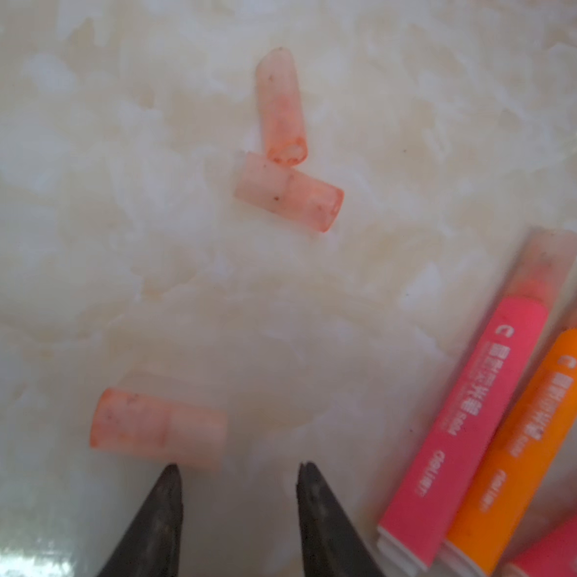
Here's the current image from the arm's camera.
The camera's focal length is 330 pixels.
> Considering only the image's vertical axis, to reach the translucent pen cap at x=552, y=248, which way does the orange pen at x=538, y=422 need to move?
Up
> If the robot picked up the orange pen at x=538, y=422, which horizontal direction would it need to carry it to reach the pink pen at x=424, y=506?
Left
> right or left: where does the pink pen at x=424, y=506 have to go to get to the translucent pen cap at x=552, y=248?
Right
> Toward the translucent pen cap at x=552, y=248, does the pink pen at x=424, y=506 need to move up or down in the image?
Up
